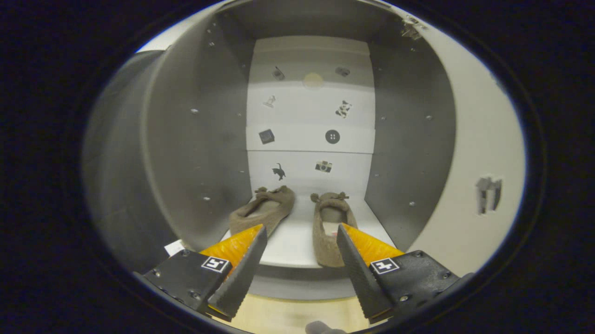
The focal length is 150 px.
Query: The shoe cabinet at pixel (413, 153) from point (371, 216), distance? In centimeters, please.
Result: 20.2
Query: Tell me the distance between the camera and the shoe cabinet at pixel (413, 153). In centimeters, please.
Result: 19.3
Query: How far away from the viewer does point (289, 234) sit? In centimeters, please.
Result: 25.6
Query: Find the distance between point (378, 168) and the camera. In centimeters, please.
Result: 33.1
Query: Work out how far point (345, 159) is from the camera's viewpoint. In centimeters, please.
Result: 37.5
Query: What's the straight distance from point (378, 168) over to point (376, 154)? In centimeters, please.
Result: 4.3
